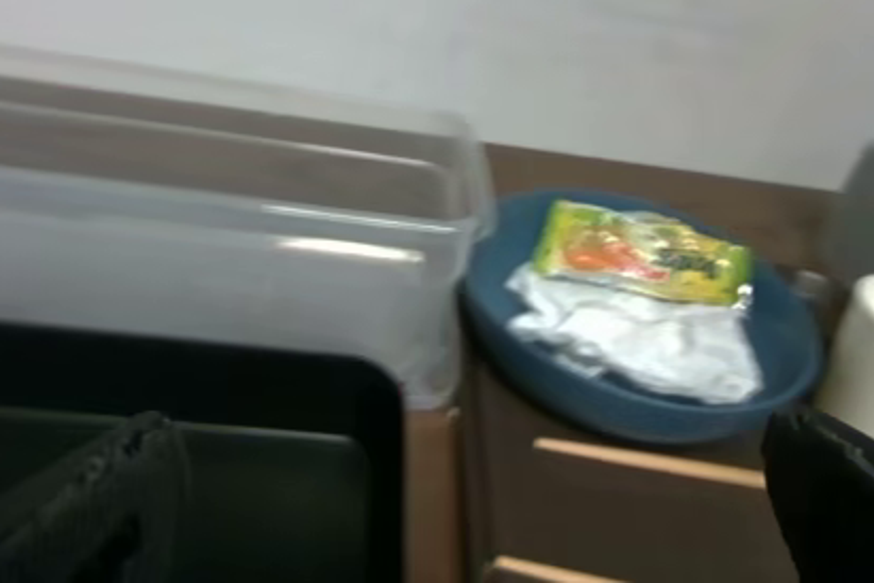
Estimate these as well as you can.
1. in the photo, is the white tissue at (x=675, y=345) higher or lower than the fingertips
Higher
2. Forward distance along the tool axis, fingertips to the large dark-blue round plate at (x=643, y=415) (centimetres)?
16.9 centimetres
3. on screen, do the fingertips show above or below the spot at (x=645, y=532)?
Above
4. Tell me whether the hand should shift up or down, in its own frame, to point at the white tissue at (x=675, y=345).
Down
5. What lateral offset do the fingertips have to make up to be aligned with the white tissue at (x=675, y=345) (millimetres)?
Right: 114 millimetres
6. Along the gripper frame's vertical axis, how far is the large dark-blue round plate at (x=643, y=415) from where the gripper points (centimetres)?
Down: 15.4 centimetres
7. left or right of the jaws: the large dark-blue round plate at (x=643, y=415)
Right
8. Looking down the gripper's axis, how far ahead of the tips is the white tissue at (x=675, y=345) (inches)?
9.4 inches
